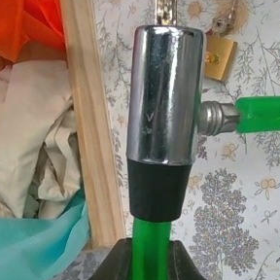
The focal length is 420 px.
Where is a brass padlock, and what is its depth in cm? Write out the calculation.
Position in the image: (218, 56)
Endpoints: (212, 79), (222, 36)
Size in pixels = sqrt((222 - 212)**2 + (79 - 36)**2) = 44 px
Real size ~ 4.8 cm
Depth = focal length * real size / size in pixels = 420 * 4.8 / 44 = 45.8 cm
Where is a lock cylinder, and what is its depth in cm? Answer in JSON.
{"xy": [165, 92], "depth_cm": 11.5}
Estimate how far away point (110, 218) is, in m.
0.561
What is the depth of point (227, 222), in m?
0.474
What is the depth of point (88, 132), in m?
0.568
